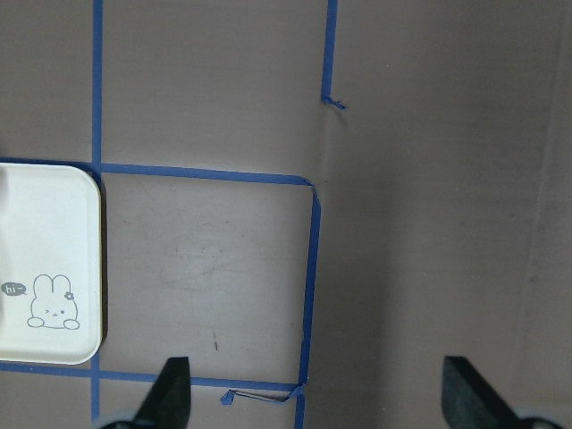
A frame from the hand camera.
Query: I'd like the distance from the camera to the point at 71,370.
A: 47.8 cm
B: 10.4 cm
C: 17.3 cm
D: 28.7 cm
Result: A
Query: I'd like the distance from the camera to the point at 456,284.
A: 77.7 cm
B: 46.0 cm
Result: B
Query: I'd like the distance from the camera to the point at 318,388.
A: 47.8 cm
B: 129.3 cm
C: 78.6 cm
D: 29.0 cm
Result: A
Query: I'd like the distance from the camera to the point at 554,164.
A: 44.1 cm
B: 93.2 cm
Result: A
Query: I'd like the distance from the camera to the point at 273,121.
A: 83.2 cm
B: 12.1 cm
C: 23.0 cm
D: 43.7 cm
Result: D
